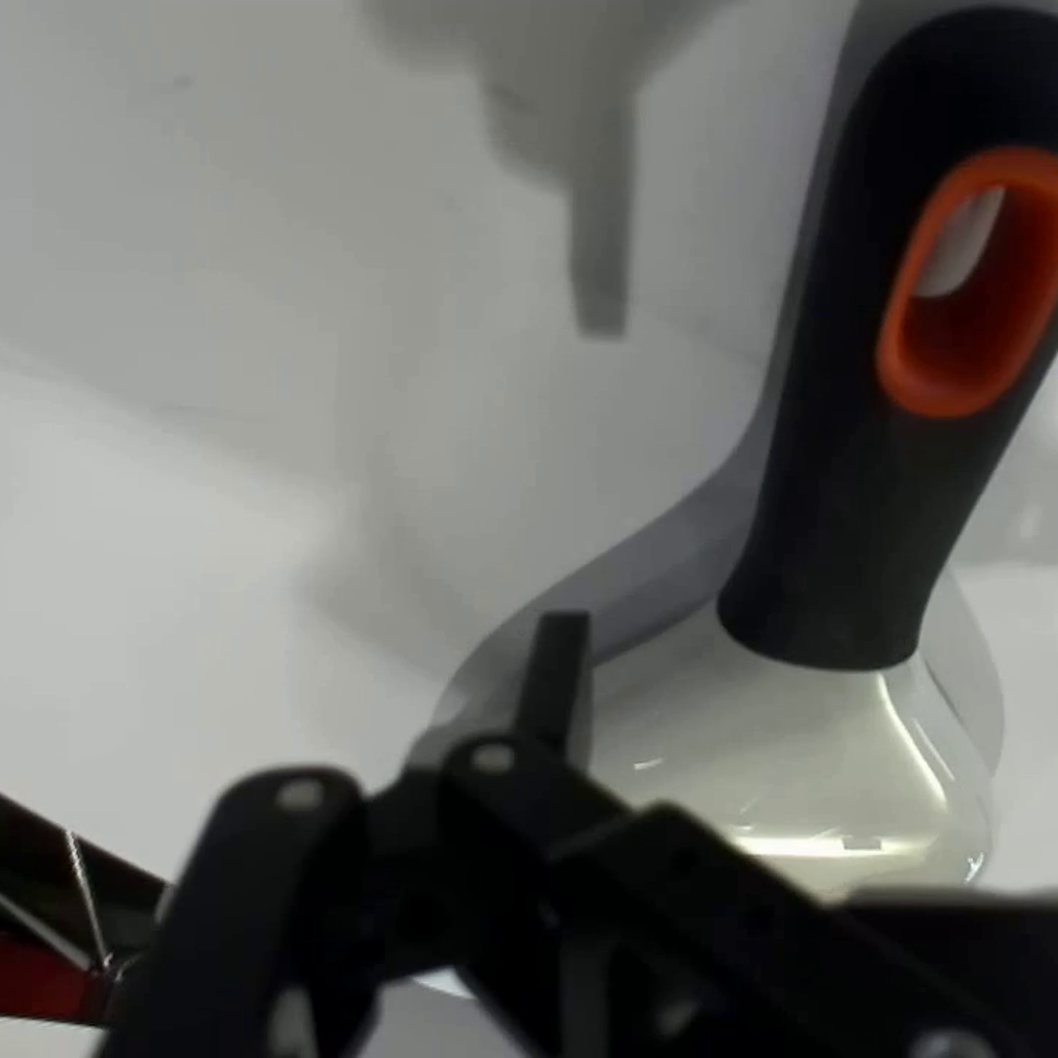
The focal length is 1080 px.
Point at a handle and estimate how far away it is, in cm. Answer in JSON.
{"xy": [1002, 105], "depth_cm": 11.0}
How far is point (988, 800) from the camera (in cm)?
22.3
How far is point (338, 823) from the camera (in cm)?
10.3
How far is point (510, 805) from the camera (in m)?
0.106
